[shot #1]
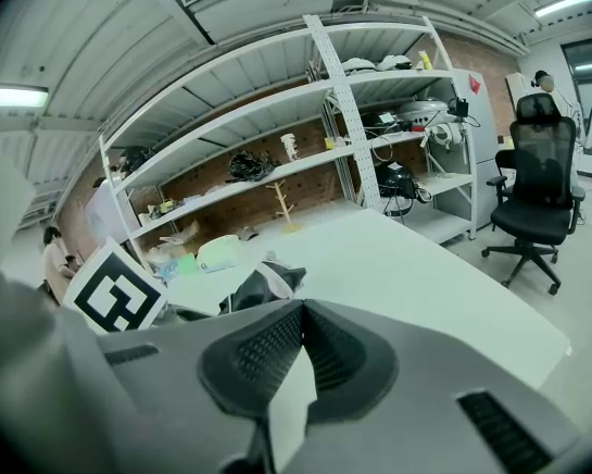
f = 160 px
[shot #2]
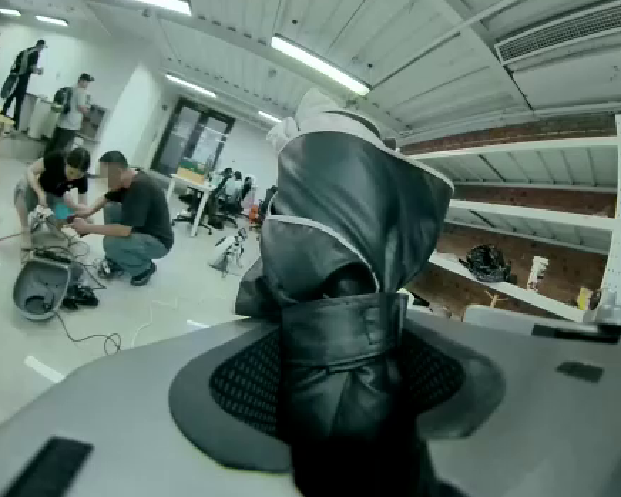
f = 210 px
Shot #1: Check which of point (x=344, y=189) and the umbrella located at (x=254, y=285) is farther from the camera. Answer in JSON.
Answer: {"answer": "point (x=344, y=189)"}
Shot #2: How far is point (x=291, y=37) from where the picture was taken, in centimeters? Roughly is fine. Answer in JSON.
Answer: {"answer_cm": 188}
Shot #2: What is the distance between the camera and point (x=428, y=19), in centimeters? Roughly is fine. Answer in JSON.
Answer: {"answer_cm": 102}
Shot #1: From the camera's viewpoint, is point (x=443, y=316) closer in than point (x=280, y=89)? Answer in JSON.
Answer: {"answer": true}
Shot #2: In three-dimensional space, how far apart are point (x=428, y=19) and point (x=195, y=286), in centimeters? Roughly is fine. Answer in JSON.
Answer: {"answer_cm": 314}
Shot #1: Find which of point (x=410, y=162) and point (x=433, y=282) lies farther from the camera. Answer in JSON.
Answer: {"answer": "point (x=410, y=162)"}
